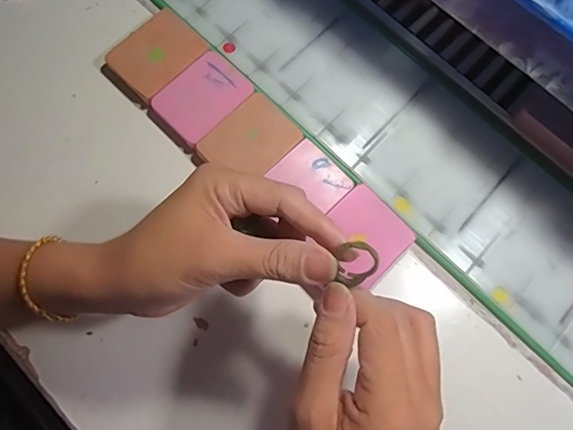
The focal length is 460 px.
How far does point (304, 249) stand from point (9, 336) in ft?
0.779

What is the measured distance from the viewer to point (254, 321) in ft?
1.138

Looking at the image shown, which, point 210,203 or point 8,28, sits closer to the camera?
point 210,203

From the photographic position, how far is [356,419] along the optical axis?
0.220 m

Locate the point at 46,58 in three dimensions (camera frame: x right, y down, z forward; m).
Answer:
(-0.201, -0.132, 0.373)

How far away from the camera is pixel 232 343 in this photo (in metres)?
0.343

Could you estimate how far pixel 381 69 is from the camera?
0.384 meters

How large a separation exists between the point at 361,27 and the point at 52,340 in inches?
13.60

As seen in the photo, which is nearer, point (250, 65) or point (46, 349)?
point (46, 349)

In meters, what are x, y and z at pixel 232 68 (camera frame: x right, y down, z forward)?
(-0.045, -0.123, 0.373)

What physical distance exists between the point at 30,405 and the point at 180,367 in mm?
227

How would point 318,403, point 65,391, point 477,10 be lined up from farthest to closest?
point 65,391
point 477,10
point 318,403

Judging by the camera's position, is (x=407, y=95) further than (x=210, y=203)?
Yes

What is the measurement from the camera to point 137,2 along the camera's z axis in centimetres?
39.1

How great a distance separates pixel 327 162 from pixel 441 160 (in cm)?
9.3

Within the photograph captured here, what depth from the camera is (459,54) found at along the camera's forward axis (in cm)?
40.0

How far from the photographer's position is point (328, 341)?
231 millimetres

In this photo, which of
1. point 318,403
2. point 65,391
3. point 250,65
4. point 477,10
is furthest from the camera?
point 250,65

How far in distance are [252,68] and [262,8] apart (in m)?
0.061

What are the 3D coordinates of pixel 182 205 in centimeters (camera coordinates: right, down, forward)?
(-5.3, -0.6, 23.6)

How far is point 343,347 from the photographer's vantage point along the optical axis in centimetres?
23.2

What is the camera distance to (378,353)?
0.226m

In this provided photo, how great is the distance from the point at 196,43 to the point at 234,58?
3.3 cm
